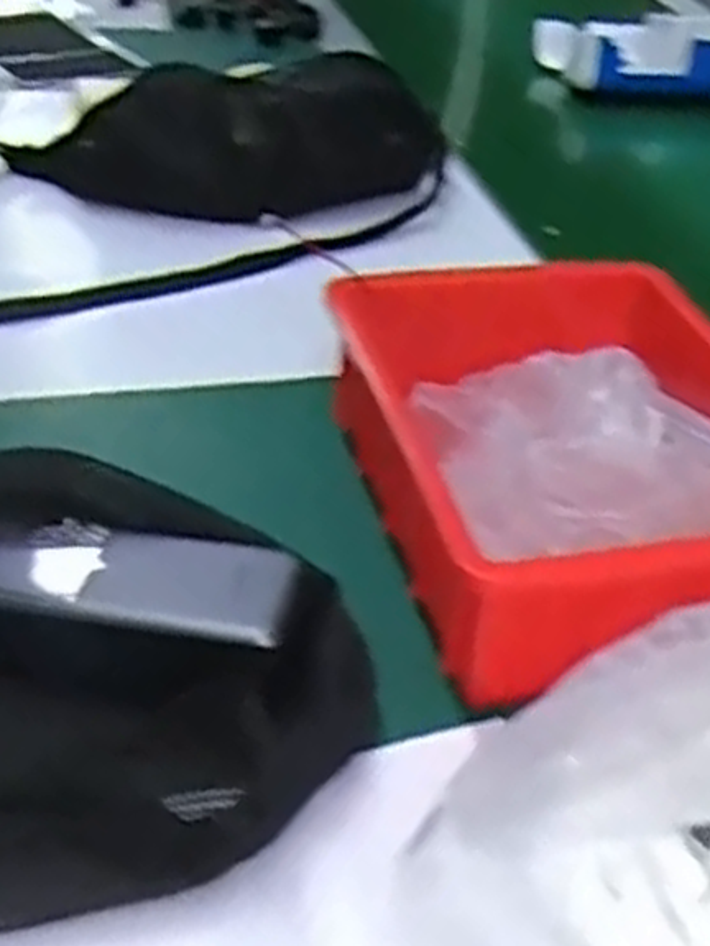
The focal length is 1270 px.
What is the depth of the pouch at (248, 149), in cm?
84.3
